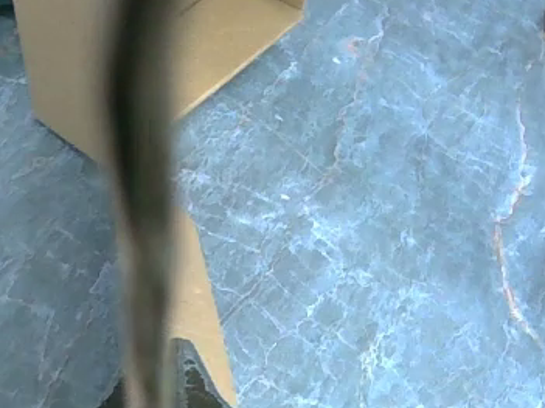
The point at (213,148) — depth (inches)? Answer: 15.8 inches
Estimate depth: the point at (452,401). Give it in inches. Answer: 14.8 inches
How much is the distance from the point at (328,387) to the point at (452,401) (inches)? Answer: 2.9 inches
i need the depth for the point at (260,287)
Give it in inches. Answer: 14.4 inches
